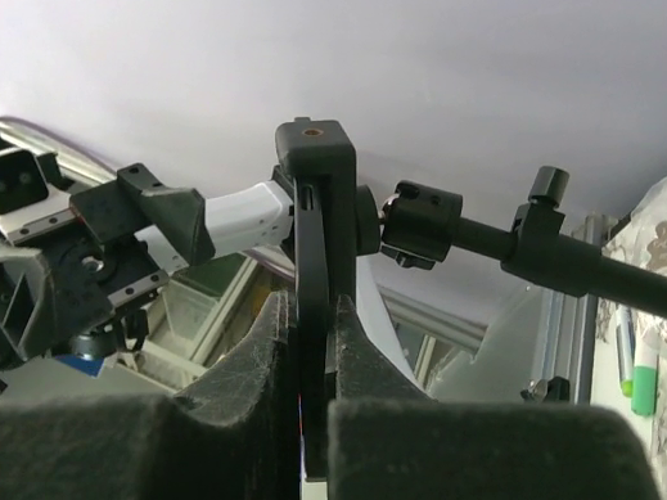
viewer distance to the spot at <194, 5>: 52.5 cm.
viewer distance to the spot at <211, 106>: 63.2 cm.
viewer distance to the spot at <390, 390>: 7.9 cm.
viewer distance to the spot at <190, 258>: 35.4 cm.
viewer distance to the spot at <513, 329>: 64.9 cm.
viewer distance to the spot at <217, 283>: 245.2 cm.
